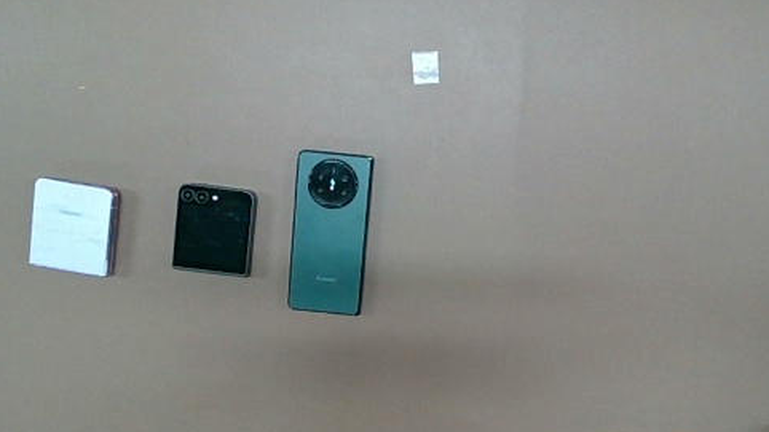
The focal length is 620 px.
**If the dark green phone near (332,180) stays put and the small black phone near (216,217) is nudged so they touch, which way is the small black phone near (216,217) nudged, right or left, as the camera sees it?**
right

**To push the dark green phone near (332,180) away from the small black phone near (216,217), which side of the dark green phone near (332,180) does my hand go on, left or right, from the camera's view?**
left

